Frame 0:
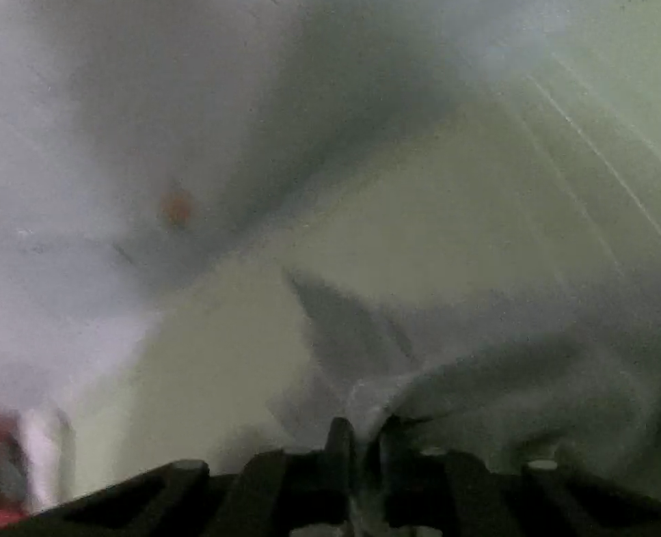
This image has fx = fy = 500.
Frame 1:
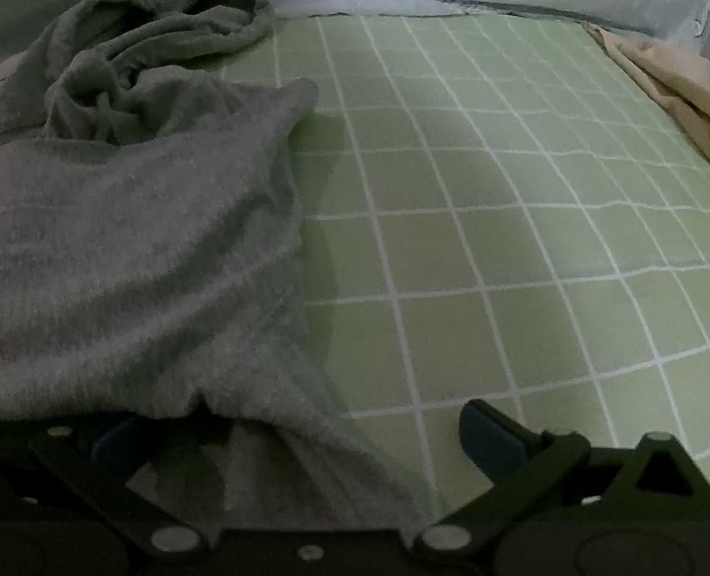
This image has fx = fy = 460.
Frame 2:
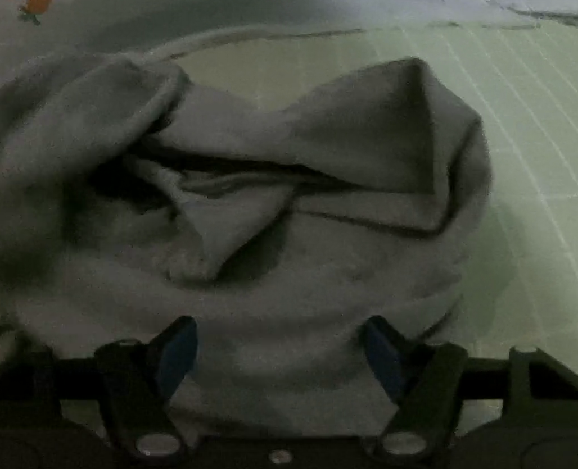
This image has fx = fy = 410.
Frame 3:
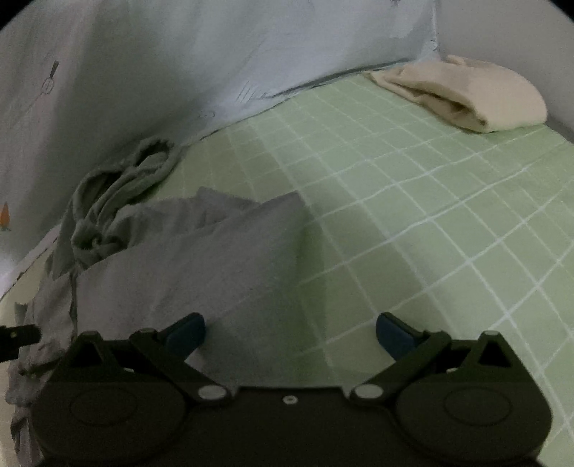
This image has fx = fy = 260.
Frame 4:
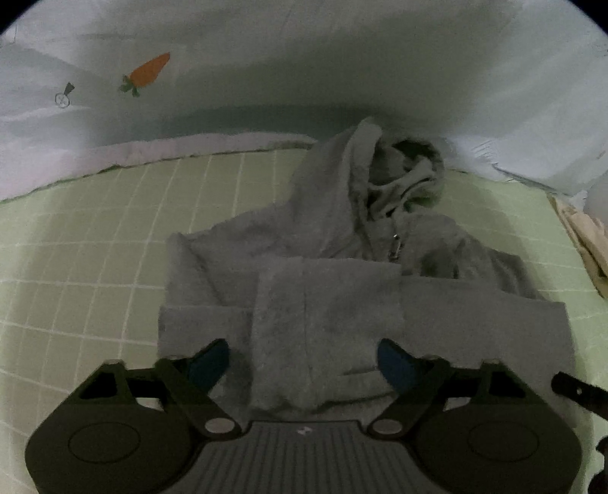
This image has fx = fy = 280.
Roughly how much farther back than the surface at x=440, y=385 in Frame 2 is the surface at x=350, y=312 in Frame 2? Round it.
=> Approximately 4 inches.
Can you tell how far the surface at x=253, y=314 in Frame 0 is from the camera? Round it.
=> It's roughly 21 inches from the lens.
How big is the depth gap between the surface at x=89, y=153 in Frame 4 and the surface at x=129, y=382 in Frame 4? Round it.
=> Roughly 8 inches farther from the camera.
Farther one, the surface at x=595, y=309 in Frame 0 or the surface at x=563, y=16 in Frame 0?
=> The surface at x=563, y=16 in Frame 0 sits farther back.
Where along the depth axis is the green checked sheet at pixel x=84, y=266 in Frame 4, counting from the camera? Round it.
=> Approximately 8 inches.
